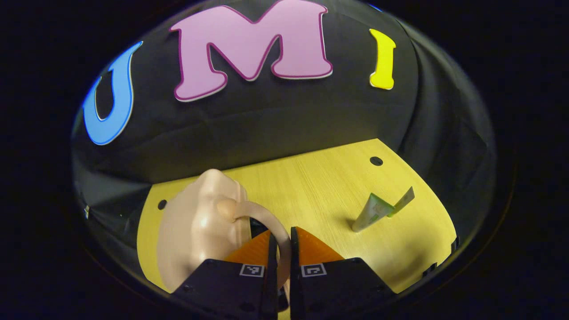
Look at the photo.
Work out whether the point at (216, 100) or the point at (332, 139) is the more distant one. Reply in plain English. Of the point at (216, 100) and the point at (332, 139), the one sitting further away is the point at (332, 139).
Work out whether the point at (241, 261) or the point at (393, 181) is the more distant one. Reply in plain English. Of the point at (241, 261) and the point at (393, 181), the one sitting further away is the point at (393, 181).
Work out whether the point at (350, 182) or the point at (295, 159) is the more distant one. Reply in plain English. Of the point at (350, 182) and the point at (295, 159), the one sitting further away is the point at (295, 159).
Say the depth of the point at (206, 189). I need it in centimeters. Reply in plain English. Seen from the camera, the point at (206, 189) lies at a depth of 13.8 centimeters.
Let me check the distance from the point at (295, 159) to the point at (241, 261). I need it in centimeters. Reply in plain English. The point at (295, 159) and the point at (241, 261) are 45.9 centimeters apart.
